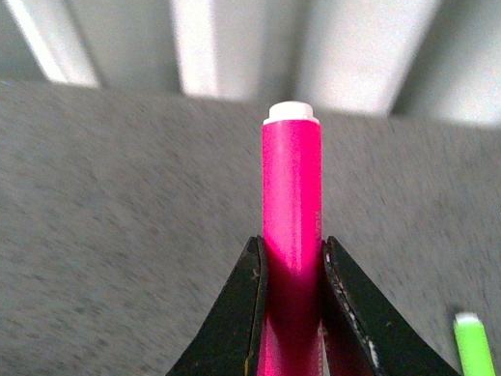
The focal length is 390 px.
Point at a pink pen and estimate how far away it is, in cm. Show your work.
Location: (291, 352)
Edge pixels: (265, 245), (320, 245)
Size in pixels = 320 - 265 = 55 px
Physical size ~ 1.3 cm
Depth = focal length * physical size / size in pixels = 390 * 1.3 / 55 = 9.2 cm
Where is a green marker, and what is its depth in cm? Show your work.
Location: (475, 356)
Edge pixels: (459, 356), (488, 349)
Size in pixels = sqrt((488 - 459)**2 + (356 - 349)**2) = 30 px
Physical size ~ 1.6 cm
Depth = focal length * physical size / size in pixels = 390 * 1.6 / 30 = 20.8 cm
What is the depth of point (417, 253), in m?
0.247
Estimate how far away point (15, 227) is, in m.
0.245
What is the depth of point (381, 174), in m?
0.280
